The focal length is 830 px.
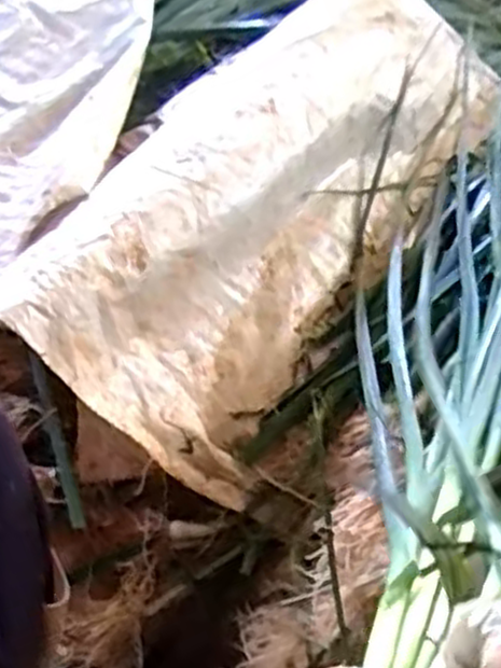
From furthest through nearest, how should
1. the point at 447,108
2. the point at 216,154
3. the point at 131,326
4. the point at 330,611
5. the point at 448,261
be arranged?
the point at 447,108
the point at 448,261
the point at 216,154
the point at 131,326
the point at 330,611

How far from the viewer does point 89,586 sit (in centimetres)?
59.7

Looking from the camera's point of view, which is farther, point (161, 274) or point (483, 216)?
point (483, 216)

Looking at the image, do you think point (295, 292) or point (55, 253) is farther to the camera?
point (295, 292)

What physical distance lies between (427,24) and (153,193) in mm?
394

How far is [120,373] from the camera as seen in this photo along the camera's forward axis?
1.878 ft

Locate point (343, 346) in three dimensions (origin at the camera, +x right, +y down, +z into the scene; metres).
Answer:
(0.074, 0.010, 0.669)

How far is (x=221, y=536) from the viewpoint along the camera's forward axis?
62.4 centimetres

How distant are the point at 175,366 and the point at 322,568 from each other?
184 mm

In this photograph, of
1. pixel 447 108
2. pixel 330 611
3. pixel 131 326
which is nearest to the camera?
pixel 330 611

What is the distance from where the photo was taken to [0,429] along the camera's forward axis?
35.2cm

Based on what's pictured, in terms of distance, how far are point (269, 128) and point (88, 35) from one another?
230 millimetres

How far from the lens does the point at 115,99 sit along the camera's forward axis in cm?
74.1

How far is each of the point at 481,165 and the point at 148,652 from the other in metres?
0.523

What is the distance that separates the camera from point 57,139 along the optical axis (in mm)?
719

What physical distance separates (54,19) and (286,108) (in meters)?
0.259

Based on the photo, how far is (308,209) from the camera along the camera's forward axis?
0.719 m

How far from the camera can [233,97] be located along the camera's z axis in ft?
2.250

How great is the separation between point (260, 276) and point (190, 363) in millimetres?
102

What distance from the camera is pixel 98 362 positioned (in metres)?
0.554

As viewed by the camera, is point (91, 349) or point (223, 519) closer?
point (91, 349)

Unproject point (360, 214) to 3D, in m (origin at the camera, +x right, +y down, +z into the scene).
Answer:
(0.096, -0.104, 0.740)

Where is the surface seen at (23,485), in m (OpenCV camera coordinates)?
(-0.102, 0.068, 0.363)
